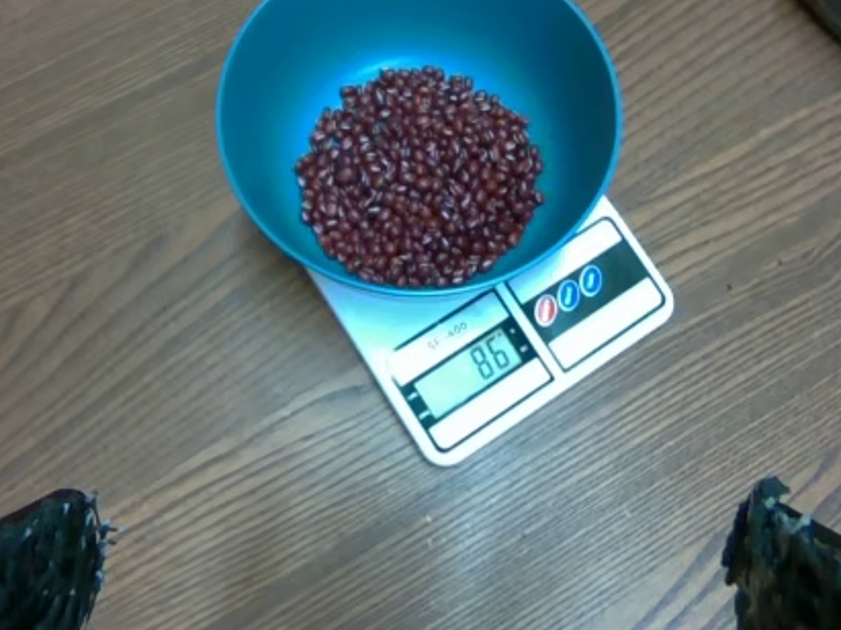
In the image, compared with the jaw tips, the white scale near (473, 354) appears higher.
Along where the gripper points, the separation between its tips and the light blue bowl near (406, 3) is 0.28 metres.
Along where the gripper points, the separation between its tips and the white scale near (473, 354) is 0.21 metres.
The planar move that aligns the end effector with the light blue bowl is 0.01 metres left and 0.06 metres up.
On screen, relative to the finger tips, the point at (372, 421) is higher.
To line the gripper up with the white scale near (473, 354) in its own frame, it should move 0.02 metres right and 0.10 metres down.
